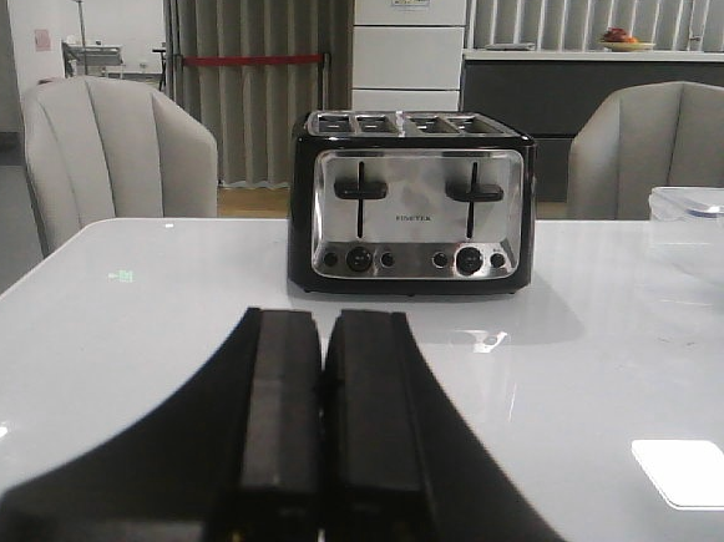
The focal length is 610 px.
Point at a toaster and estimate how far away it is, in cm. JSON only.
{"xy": [413, 202], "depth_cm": 63.0}
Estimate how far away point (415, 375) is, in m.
0.09
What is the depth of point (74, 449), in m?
0.42
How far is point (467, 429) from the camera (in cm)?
8.1
